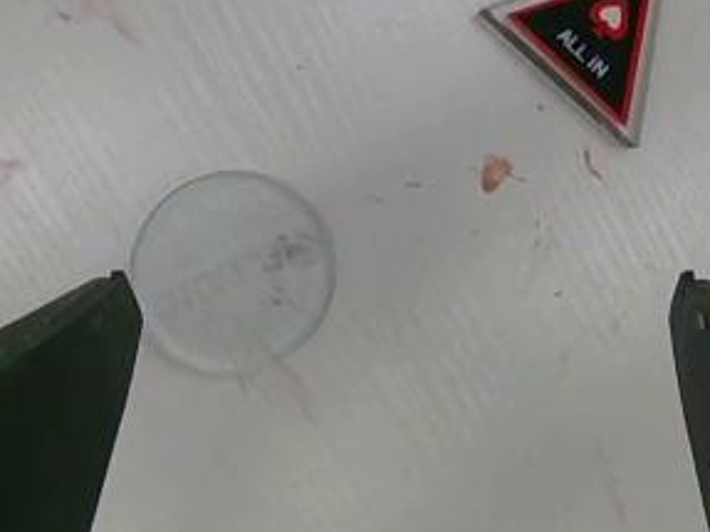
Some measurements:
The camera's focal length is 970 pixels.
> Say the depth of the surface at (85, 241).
About 30.4 cm.
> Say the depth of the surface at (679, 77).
About 32.8 cm.
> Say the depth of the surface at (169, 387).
About 31.1 cm.
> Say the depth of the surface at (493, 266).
About 32.3 cm.
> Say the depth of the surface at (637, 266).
About 33.1 cm.
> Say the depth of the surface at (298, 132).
About 31.1 cm.
